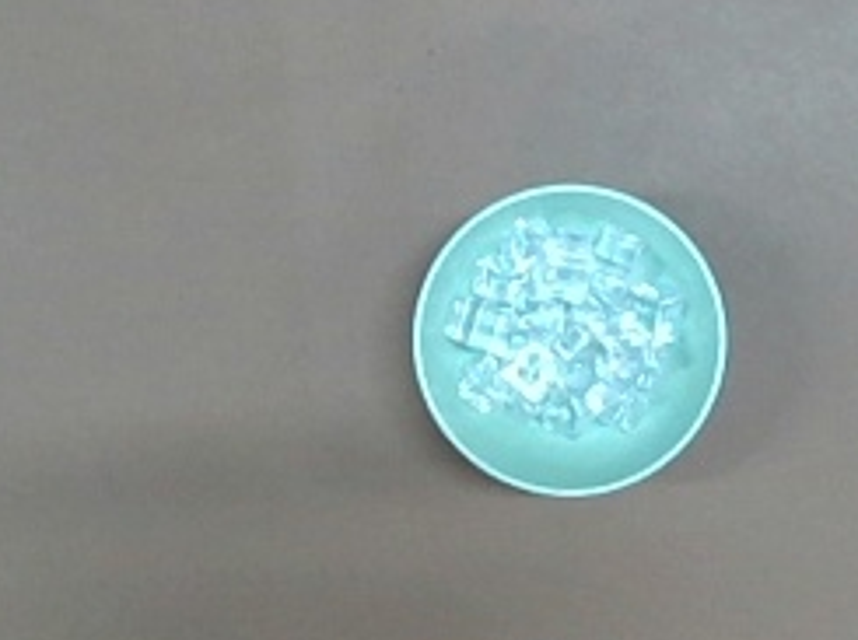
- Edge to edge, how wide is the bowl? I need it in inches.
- around 5.4 inches
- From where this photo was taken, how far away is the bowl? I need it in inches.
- around 23.4 inches
